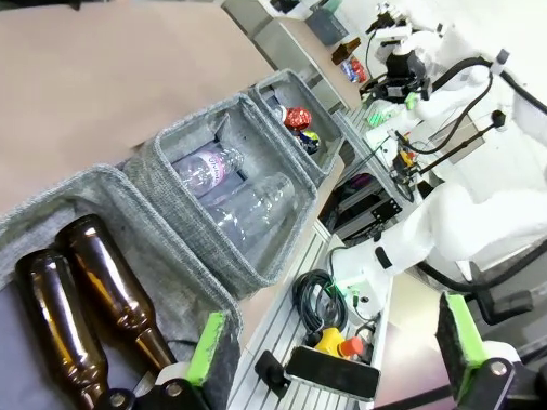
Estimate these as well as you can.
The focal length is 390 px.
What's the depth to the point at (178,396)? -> Around 3.7 inches.
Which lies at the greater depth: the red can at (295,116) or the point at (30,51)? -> The red can at (295,116) is more distant.
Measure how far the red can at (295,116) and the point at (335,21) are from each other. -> They're about 66.7 inches apart.
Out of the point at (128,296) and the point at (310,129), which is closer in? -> The point at (128,296) is in front.
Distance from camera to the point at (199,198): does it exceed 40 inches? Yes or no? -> No
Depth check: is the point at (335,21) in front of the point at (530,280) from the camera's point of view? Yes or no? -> Yes
